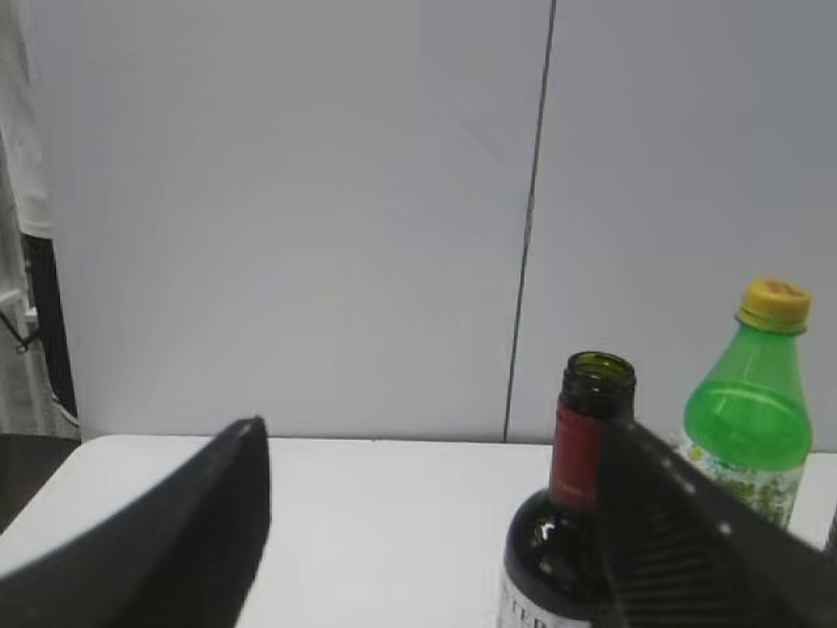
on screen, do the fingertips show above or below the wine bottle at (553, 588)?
above
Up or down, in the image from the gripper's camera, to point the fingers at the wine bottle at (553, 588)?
down
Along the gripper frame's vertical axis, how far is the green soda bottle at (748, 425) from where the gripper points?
11.3 cm down
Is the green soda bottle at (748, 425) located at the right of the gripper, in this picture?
yep
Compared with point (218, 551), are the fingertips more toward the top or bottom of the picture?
top
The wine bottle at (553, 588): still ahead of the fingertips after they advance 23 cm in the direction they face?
nope
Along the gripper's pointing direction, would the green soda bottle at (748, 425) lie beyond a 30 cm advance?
nope
